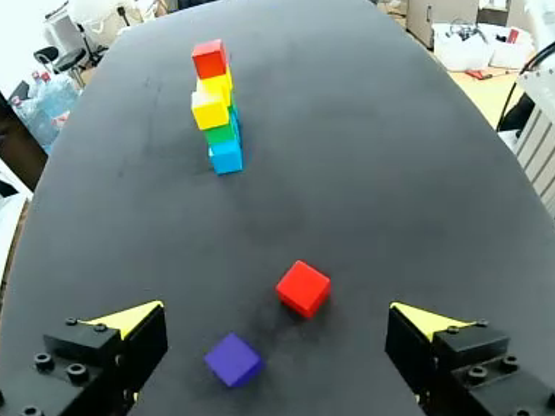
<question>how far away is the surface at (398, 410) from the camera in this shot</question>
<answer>18.4 cm</answer>
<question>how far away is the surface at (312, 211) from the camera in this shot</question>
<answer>29.7 cm</answer>
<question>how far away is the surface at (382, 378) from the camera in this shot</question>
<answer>20.2 cm</answer>
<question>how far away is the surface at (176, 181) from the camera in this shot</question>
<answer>34.4 cm</answer>
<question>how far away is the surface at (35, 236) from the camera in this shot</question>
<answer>32.8 cm</answer>
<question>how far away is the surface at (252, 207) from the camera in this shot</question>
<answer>31.0 cm</answer>
